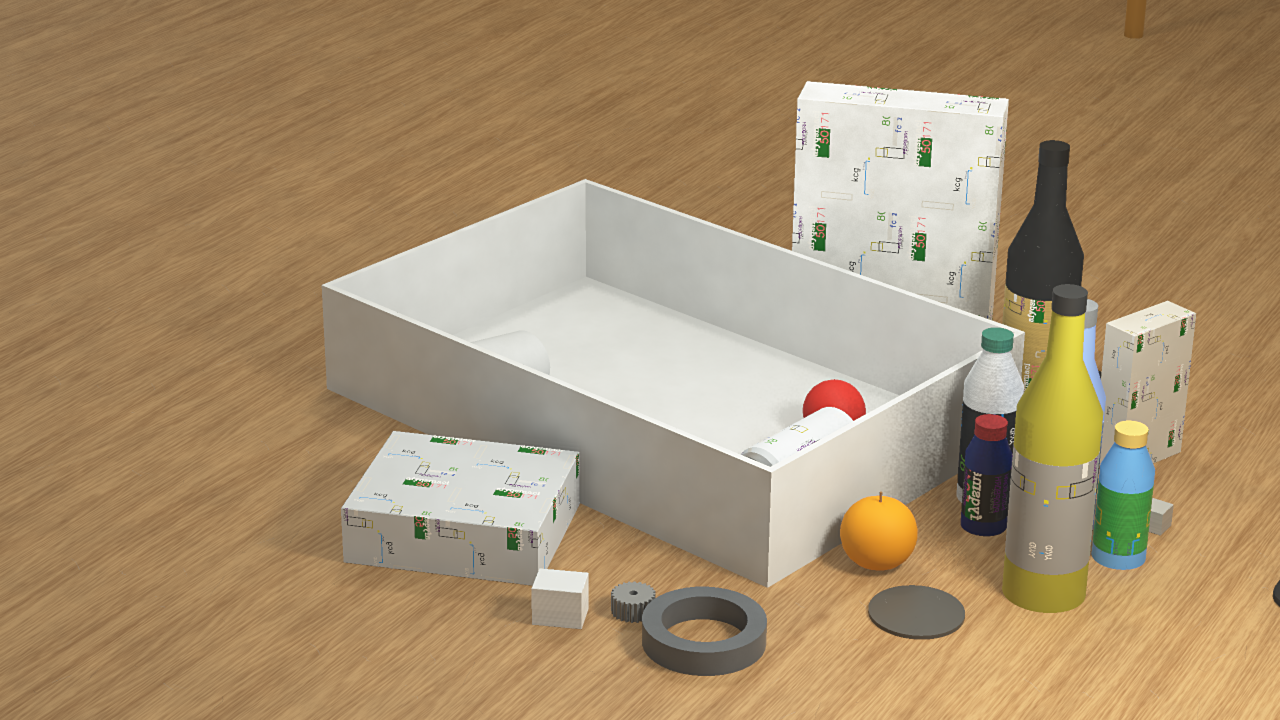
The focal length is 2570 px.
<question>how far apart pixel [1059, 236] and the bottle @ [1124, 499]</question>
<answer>Approximately 0.32 m.</answer>
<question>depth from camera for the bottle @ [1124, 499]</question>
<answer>Its depth is about 2.36 m.</answer>
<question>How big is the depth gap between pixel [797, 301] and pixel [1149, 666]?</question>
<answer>Around 0.52 m, I think.</answer>
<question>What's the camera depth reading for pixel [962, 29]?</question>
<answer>3.79 m, roughly.</answer>
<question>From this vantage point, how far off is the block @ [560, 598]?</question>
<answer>I'd say 2.28 m.</answer>
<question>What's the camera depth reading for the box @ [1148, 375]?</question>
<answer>Looks like 2.52 m.</answer>
